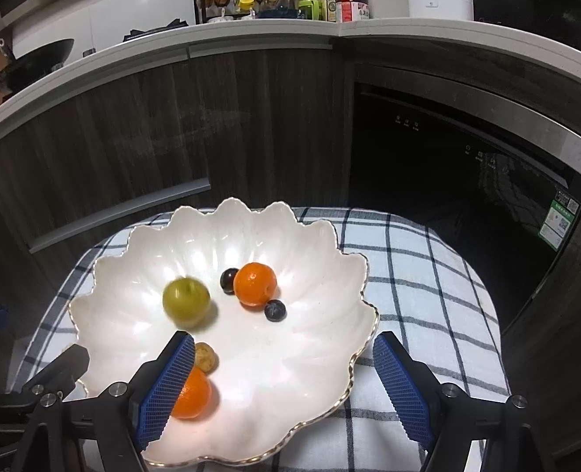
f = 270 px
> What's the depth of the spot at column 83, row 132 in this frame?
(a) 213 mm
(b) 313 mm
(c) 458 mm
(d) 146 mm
c
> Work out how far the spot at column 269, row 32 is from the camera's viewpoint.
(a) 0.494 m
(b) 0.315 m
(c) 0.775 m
a
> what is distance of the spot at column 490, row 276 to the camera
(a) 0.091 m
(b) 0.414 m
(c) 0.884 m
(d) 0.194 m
b
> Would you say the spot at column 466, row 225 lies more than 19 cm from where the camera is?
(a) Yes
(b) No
a
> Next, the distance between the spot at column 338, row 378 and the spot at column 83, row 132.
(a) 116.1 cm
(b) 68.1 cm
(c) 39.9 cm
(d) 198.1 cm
b
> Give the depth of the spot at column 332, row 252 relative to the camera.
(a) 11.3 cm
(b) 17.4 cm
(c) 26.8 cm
c
